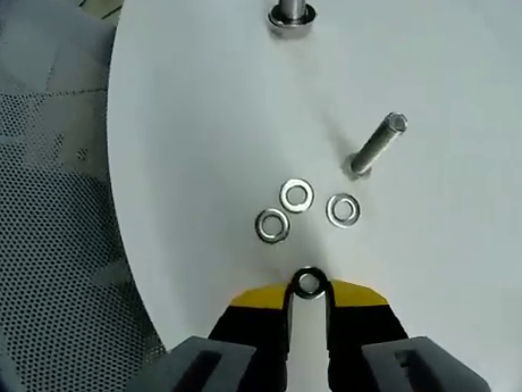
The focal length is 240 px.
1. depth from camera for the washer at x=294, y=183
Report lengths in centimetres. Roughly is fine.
14 cm
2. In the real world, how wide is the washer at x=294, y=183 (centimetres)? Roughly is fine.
2 cm
